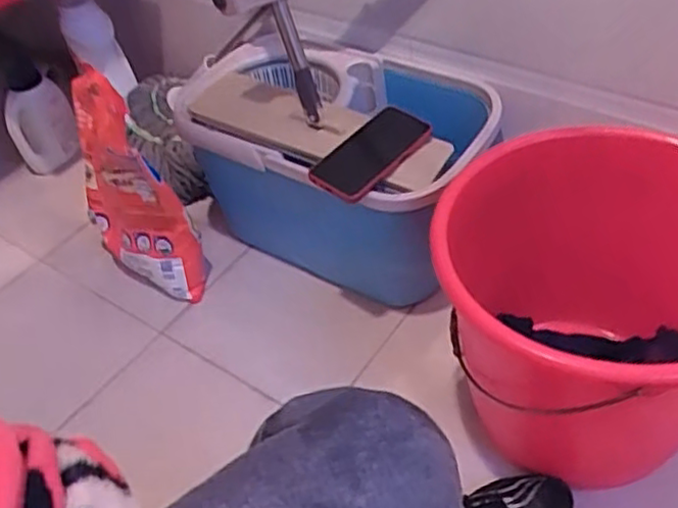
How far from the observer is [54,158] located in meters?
1.377

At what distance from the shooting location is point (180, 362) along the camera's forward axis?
3.530 feet

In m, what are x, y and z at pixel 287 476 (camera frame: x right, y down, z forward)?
(-0.026, 0.114, 0.358)

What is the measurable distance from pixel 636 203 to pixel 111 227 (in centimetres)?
78.1

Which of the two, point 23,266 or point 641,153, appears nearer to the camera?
point 641,153

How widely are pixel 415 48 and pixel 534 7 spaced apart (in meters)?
0.187

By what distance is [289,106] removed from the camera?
3.085 feet

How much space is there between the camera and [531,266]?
94.2 centimetres

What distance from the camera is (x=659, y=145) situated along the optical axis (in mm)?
758

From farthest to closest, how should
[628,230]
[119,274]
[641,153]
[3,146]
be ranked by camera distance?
[3,146], [119,274], [628,230], [641,153]

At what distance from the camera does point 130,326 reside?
1.143 m

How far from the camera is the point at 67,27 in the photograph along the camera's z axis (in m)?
1.352

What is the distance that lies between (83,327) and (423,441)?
953 millimetres

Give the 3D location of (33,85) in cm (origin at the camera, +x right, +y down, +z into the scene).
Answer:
(-55.9, -30.9, 130.7)

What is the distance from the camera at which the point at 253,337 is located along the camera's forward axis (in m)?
1.059

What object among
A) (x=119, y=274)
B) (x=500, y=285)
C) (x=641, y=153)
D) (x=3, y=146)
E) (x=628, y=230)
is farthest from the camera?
(x=3, y=146)

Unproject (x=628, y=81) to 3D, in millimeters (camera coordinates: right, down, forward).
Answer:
(387, -231, 921)

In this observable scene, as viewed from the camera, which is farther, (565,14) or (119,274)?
(119,274)

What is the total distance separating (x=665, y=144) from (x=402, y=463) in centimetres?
55.4

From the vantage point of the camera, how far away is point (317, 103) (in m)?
0.934

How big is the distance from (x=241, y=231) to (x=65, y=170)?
17.83 inches

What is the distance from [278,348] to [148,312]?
0.795 ft

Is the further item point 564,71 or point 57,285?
point 57,285
